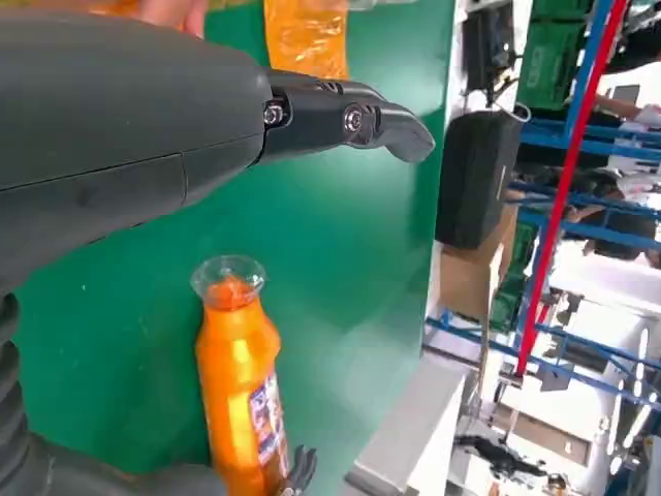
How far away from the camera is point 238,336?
0.386 metres

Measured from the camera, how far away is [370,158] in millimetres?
598

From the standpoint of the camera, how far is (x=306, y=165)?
49.2 cm

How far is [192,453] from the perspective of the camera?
450 mm

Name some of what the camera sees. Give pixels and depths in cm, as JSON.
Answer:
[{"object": "table bottle", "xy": [238, 393], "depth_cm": 39.7}]

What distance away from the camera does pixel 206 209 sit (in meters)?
0.389

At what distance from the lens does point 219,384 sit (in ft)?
1.290

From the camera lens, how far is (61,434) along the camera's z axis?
317 millimetres
